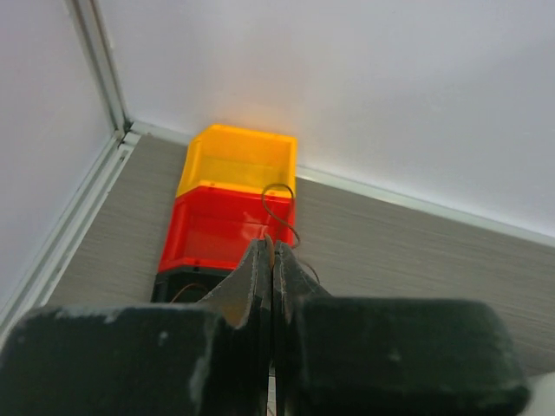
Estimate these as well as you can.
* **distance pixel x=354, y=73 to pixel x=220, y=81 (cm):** 20.4
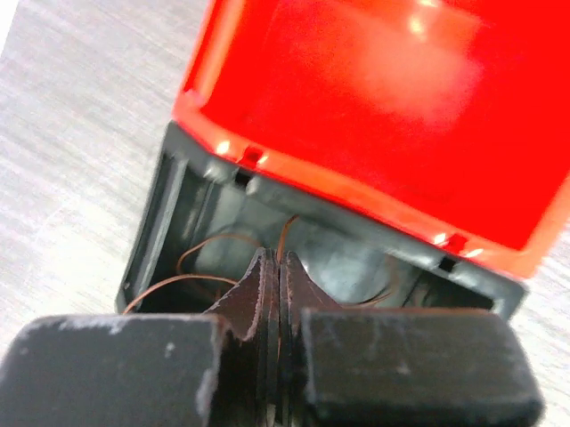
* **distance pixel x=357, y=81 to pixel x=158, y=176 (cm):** 12.3
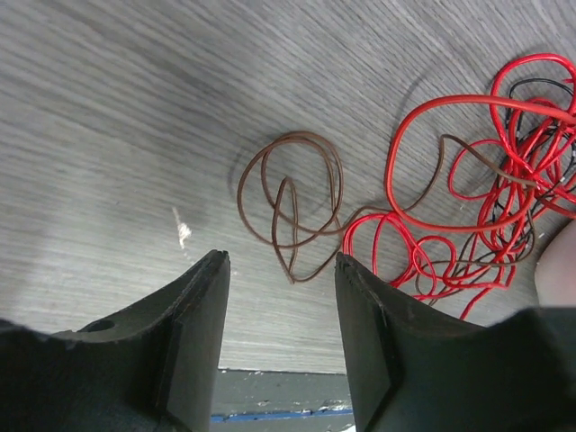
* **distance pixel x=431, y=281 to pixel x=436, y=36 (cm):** 17.7
